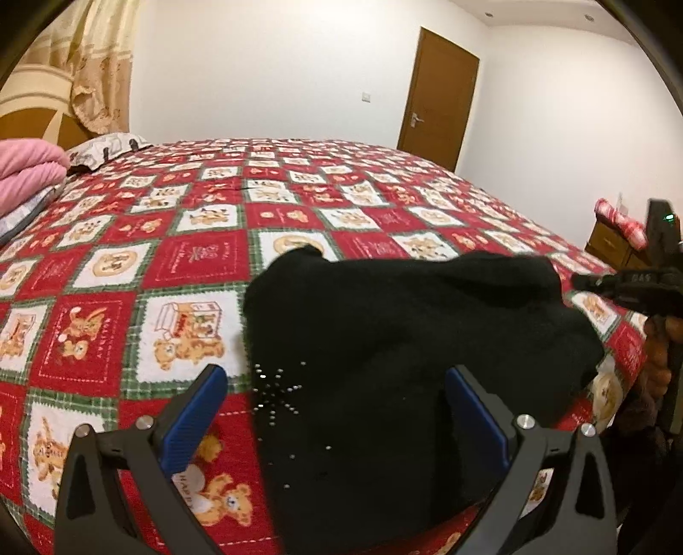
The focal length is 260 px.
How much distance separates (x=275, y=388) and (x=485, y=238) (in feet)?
1.302

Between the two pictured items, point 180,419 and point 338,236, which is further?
point 338,236

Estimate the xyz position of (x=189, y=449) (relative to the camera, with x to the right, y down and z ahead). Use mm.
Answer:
(-51, 56, 69)

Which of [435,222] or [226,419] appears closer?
[226,419]

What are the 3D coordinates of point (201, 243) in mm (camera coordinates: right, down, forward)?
(-135, -49, 240)

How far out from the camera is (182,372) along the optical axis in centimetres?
13.2

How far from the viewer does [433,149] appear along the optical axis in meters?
2.502

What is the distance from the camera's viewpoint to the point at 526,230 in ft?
1.649

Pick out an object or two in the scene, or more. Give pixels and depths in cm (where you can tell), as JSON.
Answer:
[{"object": "wooden cabinet", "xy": [610, 243]}, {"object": "black pants", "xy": [406, 341]}, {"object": "red patchwork bedspread", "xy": [192, 255], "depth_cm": 22.1}, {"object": "pillow", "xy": [102, 149]}, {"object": "brown door", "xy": [439, 98], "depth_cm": 210.8}]

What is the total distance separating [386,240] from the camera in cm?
32.9

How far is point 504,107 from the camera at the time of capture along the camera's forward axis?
1.811 meters

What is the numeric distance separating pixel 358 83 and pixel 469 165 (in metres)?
1.586

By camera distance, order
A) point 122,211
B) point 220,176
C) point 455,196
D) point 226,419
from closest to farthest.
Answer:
point 226,419 < point 122,211 < point 220,176 < point 455,196

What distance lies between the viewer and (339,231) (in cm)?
32.0

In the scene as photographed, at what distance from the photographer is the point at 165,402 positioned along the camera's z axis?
0.115 m

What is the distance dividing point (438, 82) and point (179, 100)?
8.391 feet

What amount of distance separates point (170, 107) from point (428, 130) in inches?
101.46

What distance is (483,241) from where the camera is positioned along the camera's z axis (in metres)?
0.355
